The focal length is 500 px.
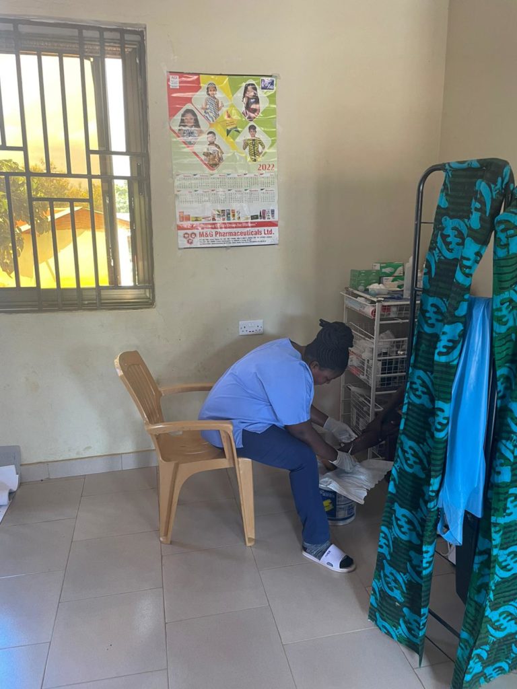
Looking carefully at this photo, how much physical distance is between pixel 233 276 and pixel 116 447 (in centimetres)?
109

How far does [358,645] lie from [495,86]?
7.25 feet

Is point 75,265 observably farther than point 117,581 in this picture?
Yes

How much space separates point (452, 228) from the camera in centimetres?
124

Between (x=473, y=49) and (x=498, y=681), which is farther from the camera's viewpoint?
(x=473, y=49)

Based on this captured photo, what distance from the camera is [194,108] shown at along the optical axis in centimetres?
232

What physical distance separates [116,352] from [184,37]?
1.50 meters

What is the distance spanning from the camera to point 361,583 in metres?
1.85

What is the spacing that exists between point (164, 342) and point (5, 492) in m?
1.02

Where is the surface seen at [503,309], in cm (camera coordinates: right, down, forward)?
(56, -8, 114)

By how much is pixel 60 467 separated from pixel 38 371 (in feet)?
1.73

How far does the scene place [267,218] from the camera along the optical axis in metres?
2.50

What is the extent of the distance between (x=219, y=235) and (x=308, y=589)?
1.62 metres

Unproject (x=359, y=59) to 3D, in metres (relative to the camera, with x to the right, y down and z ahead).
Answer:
(0.49, -1.38, 2.43)

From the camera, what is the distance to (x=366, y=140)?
2.53 m

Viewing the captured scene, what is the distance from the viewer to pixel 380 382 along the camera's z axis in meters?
2.32

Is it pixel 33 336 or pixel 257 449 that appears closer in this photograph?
pixel 257 449

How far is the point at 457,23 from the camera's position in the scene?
7.75 feet

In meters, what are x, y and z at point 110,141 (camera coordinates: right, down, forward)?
(-0.69, -0.94, 2.31)

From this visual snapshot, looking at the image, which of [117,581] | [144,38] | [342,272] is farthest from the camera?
[342,272]

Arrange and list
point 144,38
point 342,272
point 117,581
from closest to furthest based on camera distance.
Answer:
point 117,581 < point 144,38 < point 342,272

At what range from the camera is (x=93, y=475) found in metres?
2.62

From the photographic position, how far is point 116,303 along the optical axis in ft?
8.14
